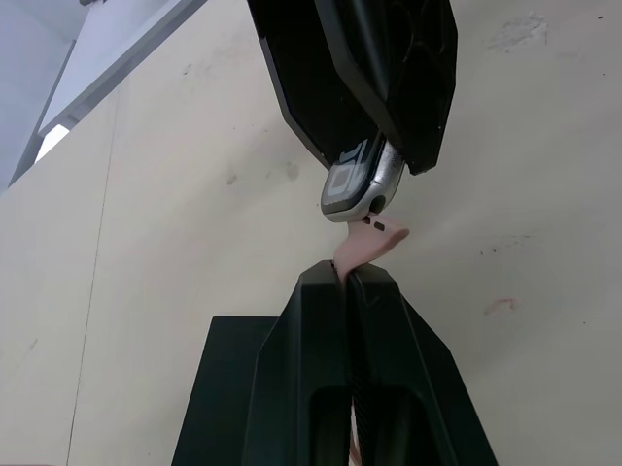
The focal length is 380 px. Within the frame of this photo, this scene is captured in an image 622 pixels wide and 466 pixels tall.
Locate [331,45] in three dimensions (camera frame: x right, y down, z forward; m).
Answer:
(0.004, -0.037, 0.074)

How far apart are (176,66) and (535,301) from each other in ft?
1.532

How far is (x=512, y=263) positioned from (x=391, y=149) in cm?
7.5

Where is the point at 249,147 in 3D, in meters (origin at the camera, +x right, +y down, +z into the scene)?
(-0.044, -0.062, 0.276)

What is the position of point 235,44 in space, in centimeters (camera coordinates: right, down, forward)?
(-7.6, -19.3, 38.8)

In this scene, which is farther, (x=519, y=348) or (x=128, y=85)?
(x=128, y=85)

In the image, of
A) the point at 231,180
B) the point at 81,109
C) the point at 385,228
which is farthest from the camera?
the point at 81,109

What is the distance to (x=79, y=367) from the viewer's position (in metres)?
0.262

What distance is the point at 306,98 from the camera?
0.112 metres

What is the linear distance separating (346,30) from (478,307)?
0.346 ft

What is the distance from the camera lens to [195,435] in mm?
165

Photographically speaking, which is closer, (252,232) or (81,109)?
(252,232)

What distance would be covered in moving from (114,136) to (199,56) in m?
0.146

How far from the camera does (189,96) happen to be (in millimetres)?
390

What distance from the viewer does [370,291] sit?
74 mm

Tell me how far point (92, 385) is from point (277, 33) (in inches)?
9.54

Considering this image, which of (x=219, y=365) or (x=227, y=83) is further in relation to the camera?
(x=227, y=83)

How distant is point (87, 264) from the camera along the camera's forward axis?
33.3 cm

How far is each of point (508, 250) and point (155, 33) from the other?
76.0 cm

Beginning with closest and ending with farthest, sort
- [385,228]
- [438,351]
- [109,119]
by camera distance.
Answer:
[438,351]
[385,228]
[109,119]

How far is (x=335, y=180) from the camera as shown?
0.100m

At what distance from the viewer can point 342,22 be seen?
0.071 meters

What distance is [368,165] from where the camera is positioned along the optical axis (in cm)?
9.4
